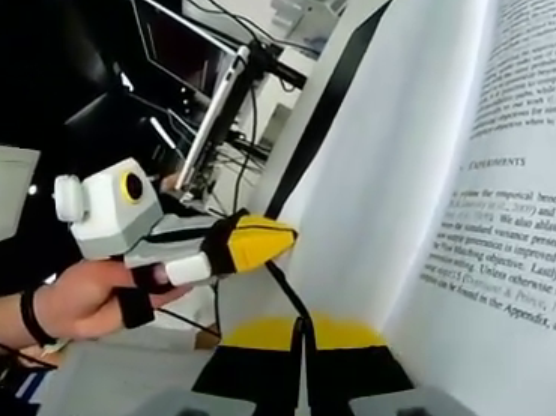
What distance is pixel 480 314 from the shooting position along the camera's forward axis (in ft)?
0.220

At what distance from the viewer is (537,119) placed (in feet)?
0.220

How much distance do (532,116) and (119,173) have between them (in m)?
0.258

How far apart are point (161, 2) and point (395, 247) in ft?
1.818

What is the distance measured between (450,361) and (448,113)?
9.6cm

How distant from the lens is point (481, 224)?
0.079 metres

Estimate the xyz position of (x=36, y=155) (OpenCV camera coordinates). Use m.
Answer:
(-2.476, -0.463, 2.525)

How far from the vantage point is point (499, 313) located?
0.201 feet

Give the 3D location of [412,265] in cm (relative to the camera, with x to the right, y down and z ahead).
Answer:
(4.6, 2.1, 10.3)

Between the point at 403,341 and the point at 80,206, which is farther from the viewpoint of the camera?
the point at 80,206

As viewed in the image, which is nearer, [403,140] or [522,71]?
[522,71]

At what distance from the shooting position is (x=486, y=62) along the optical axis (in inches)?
3.83

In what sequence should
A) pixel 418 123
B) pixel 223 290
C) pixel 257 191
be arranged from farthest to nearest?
pixel 257 191 > pixel 223 290 > pixel 418 123

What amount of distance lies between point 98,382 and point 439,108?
1.127 ft

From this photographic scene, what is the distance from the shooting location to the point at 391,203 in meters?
0.133

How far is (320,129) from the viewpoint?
31.9cm

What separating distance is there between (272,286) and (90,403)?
0.208 metres

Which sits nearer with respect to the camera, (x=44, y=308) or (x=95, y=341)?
(x=44, y=308)

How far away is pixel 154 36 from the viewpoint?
56.6 centimetres

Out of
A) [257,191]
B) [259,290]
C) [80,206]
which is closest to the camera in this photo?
[80,206]

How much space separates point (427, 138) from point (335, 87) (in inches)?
9.43

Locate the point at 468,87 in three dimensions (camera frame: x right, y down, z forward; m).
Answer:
(0.077, -0.047, 0.105)

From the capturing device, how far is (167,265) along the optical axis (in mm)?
224
